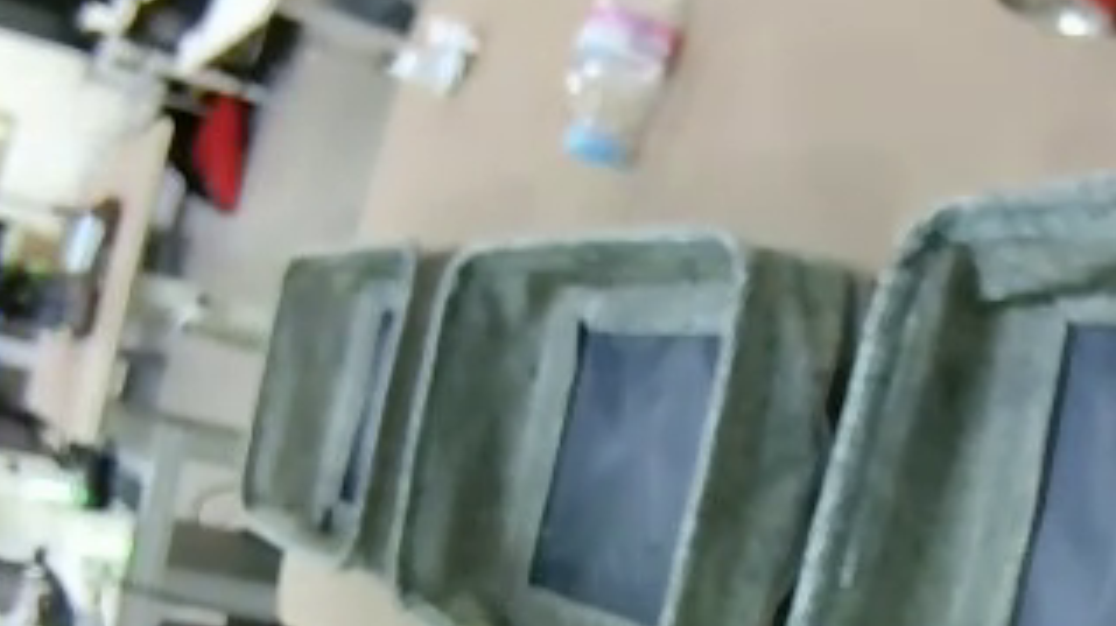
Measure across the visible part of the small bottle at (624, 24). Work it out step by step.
Actual size ≈ 5.7 cm
Edge pixels: (588, 12), (678, 43)
Apparent size = √((678 − 588)² + (43 − 12)²) = 95 px
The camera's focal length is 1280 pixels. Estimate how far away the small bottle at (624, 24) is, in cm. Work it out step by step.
Depth = focal length × actual size ÷ apparent size = 1280 × 5.7 ÷ 95 = 76.8 cm
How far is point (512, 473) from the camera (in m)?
0.770
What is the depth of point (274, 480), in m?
1.013
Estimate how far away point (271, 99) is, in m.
4.619
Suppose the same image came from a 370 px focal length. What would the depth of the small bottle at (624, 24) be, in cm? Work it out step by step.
Depth = focal length × actual size ÷ apparent size = 370 × 5.7 ÷ 95 = 22.2 cm
